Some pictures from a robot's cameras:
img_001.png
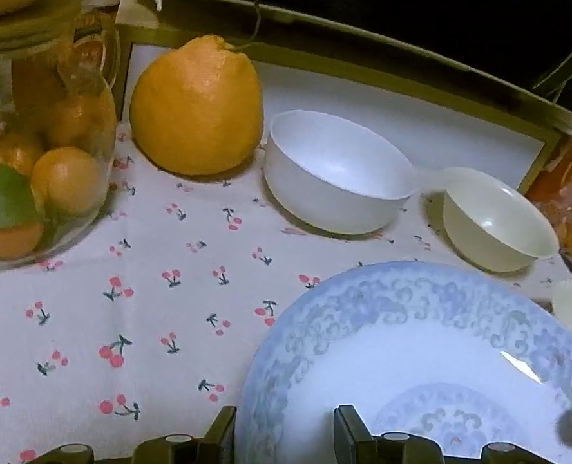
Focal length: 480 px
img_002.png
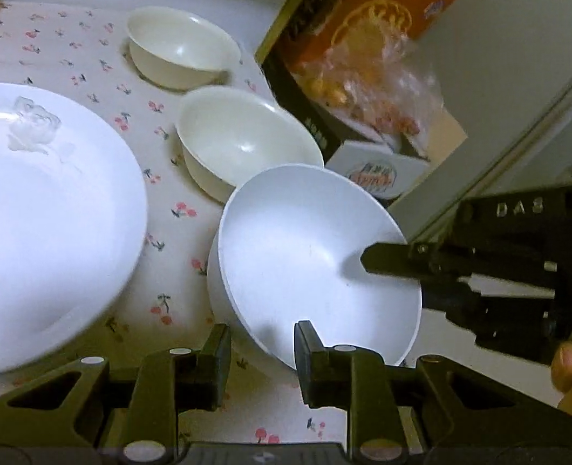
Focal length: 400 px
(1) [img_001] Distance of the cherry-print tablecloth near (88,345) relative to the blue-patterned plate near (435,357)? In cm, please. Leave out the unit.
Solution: 15.0
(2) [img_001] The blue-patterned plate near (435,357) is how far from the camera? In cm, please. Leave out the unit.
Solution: 18.7
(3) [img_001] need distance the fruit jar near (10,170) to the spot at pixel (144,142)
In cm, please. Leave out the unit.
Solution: 12.2
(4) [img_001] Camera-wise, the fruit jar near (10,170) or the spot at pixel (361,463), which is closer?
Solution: spot at pixel (361,463)
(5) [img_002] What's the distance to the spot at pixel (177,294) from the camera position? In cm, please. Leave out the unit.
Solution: 21.7
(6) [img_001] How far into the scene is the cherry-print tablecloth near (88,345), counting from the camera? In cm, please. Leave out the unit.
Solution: 19.6
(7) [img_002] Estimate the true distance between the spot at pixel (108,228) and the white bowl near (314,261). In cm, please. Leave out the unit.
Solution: 11.3
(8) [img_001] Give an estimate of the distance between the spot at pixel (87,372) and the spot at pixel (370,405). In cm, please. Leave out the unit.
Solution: 11.7
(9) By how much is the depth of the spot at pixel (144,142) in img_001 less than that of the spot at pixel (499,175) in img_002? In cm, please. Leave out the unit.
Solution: 32.6
